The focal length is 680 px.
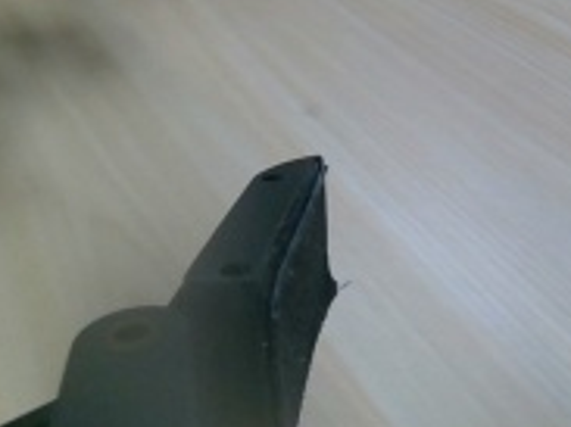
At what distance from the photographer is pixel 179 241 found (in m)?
0.226

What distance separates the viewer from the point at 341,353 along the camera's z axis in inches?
7.09

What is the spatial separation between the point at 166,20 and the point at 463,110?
152 millimetres

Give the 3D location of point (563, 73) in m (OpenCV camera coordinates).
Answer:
(0.086, -0.044, 0.197)

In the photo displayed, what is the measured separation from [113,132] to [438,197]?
136mm

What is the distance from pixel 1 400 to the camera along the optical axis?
0.221 m

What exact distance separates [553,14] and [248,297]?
183mm

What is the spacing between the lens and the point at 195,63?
0.276 m

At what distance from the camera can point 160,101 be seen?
272mm

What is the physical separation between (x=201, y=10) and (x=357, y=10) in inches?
2.97

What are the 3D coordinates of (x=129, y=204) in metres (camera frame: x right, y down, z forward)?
(-0.051, -0.004, 0.246)

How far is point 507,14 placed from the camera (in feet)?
0.726

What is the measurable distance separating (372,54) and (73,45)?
0.489 feet

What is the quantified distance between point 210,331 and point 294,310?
0.013 m

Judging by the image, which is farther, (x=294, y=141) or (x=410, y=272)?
(x=294, y=141)

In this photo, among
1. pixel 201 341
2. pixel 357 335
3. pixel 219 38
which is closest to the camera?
pixel 201 341

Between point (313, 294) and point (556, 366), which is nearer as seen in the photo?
point (313, 294)

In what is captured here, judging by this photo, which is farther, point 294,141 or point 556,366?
point 294,141

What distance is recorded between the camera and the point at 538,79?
0.658 ft

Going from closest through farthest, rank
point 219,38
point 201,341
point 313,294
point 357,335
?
point 201,341, point 313,294, point 357,335, point 219,38

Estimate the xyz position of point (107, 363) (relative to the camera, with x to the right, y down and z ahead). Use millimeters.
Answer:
(-16, 14, 70)

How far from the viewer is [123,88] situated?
0.941ft

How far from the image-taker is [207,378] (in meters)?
0.077
